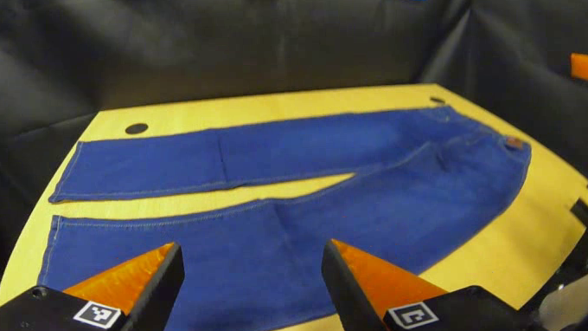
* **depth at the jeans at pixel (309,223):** 32.0 cm
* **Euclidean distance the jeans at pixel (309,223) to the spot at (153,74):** 50.6 cm
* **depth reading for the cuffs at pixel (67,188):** 30.6 cm
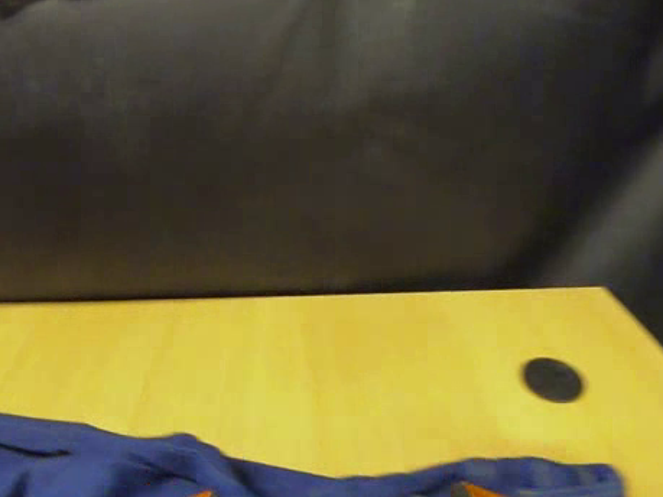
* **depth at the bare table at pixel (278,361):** 34.2 cm
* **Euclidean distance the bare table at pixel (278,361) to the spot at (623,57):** 47.2 cm
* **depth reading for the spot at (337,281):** 43.6 cm
